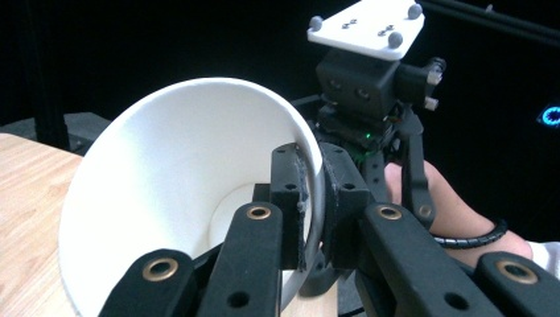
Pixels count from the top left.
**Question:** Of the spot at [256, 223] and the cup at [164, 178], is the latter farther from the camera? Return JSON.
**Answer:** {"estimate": true}

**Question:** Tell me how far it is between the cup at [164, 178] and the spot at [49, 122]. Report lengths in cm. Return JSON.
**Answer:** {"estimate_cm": 139.2}

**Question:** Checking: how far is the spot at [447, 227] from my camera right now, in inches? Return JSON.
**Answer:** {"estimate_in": 10.7}

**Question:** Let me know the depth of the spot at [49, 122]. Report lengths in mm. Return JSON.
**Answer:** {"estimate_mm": 1201}

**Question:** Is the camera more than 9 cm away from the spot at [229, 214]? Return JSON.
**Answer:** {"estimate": true}

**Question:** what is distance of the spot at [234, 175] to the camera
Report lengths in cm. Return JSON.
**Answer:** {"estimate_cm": 17.5}

